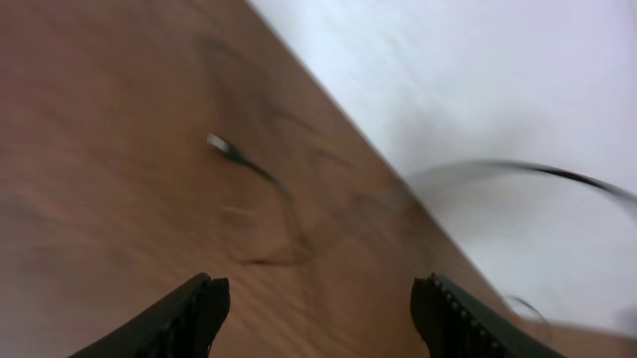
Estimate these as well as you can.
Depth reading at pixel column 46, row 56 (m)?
0.288
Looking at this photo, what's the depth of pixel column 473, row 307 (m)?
0.069
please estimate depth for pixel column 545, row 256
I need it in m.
0.621
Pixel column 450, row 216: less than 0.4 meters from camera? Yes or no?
No.
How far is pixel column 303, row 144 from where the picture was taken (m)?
0.469
